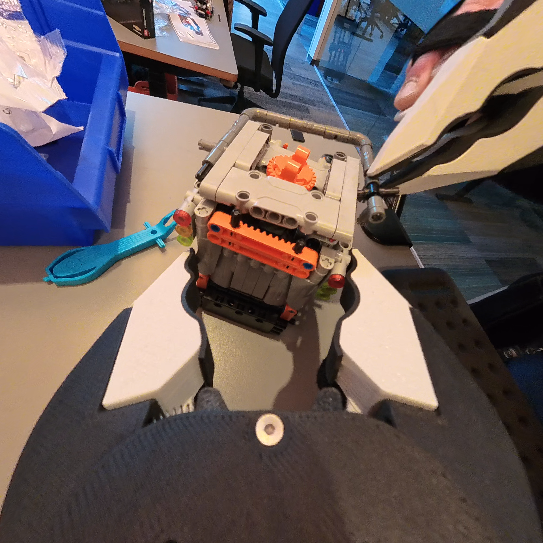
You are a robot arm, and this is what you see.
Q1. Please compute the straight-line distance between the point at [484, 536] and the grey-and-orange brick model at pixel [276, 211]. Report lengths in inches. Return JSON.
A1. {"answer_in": 3.9}

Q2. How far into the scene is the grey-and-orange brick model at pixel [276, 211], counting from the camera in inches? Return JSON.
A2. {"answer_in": 4.0}

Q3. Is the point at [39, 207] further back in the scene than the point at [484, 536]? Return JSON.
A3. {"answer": true}

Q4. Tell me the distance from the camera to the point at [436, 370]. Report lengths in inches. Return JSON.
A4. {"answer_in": 2.6}

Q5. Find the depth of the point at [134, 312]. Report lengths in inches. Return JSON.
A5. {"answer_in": 3.3}

